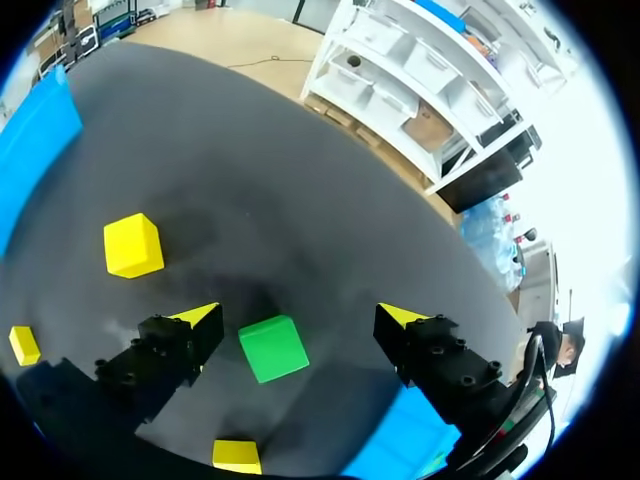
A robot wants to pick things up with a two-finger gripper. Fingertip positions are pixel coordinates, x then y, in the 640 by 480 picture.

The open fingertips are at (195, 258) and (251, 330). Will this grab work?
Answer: No

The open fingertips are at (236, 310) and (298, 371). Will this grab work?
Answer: Yes

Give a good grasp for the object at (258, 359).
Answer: [[229, 355], [307, 328]]

